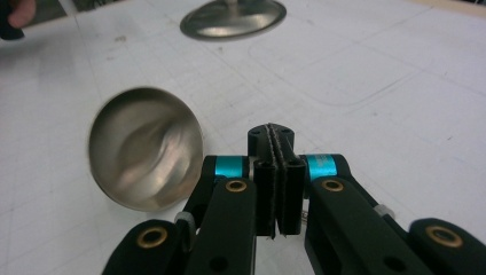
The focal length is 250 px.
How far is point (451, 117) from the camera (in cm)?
16.8
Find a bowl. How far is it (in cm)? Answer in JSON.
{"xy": [146, 148], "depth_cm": 14.4}
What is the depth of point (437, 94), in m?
0.186
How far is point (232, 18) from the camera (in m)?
0.324
